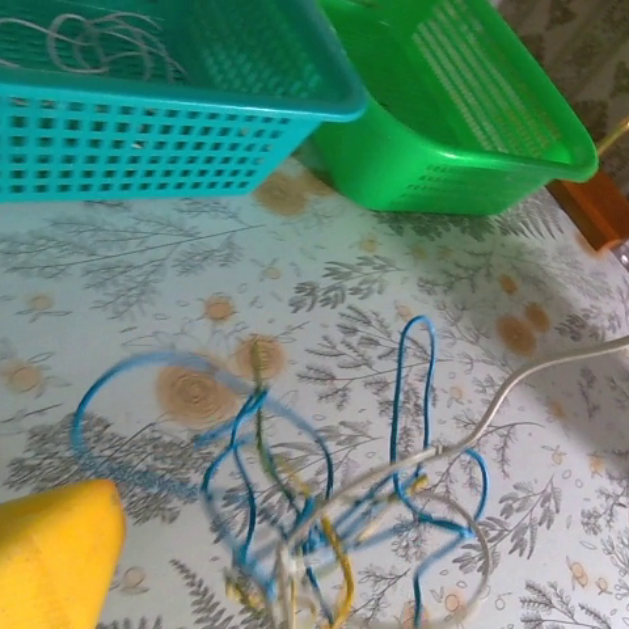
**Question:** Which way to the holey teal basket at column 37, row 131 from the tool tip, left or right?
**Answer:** left

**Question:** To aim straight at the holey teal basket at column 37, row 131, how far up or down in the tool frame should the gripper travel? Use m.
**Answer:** up: 0.047

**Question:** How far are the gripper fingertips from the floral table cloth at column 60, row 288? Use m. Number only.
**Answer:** 0.239

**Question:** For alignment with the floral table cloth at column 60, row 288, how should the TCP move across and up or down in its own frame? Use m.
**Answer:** left: 0.161, then down: 0.031

